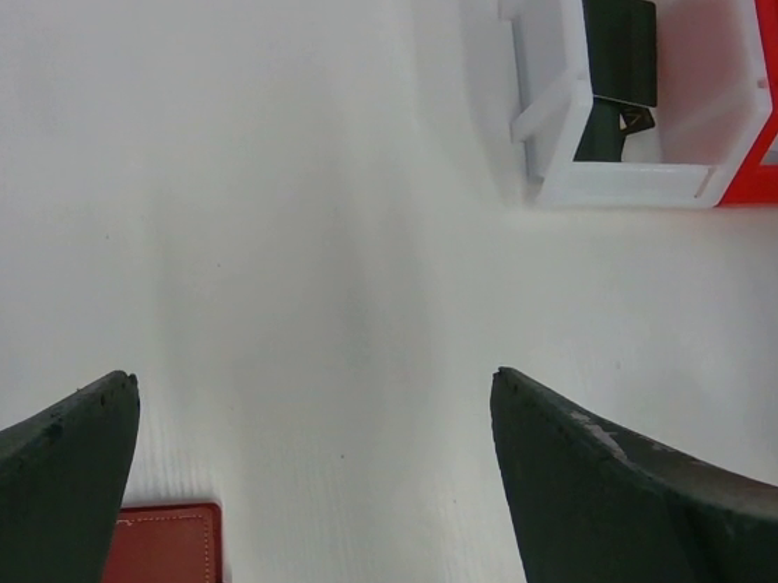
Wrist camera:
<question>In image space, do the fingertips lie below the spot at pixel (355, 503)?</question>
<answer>No</answer>
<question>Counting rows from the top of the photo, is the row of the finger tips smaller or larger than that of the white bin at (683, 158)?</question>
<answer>Larger</answer>
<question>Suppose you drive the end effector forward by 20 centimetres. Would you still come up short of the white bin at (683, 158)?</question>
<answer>Yes</answer>
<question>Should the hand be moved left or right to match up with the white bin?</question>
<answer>Right</answer>
